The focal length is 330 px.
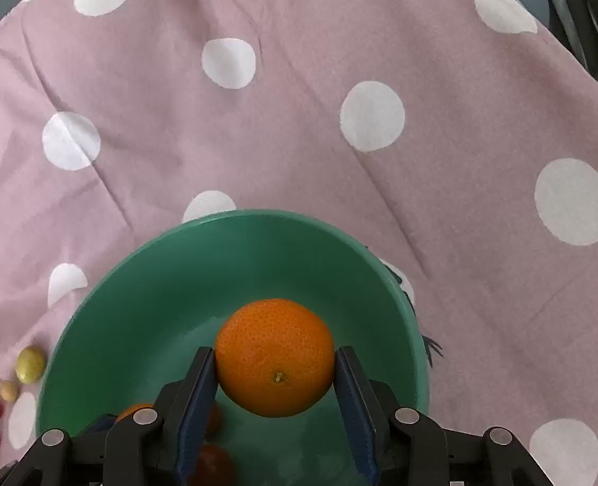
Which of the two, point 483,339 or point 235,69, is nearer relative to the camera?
point 483,339

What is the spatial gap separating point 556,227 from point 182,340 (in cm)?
29.4

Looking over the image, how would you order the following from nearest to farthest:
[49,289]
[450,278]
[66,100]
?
[450,278], [66,100], [49,289]

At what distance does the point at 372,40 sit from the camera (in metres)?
0.267

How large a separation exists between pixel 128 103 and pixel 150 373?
0.878 feet

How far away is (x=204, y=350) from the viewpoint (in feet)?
0.352

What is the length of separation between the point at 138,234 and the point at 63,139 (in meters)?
0.141

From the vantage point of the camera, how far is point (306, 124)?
0.316 meters

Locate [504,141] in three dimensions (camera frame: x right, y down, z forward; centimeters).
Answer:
(16.7, -8.5, 21.8)

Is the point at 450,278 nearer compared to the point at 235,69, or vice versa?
the point at 450,278

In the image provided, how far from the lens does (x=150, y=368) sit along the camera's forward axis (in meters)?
0.205

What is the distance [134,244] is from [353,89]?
11.27 inches

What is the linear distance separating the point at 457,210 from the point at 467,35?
168 mm

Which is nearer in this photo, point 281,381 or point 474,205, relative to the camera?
point 281,381

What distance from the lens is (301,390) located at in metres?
0.099

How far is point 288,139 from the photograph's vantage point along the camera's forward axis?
326mm

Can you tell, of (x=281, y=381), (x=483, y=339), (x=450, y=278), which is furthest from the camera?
(x=450, y=278)

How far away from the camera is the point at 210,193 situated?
34.2 cm

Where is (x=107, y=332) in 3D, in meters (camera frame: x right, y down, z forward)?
(-0.128, 0.058, 0.184)

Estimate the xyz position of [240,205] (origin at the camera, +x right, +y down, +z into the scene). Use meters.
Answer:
(-0.059, -0.039, 0.331)

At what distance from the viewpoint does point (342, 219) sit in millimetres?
286

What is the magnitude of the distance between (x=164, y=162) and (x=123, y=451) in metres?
0.329

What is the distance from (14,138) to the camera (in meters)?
0.237
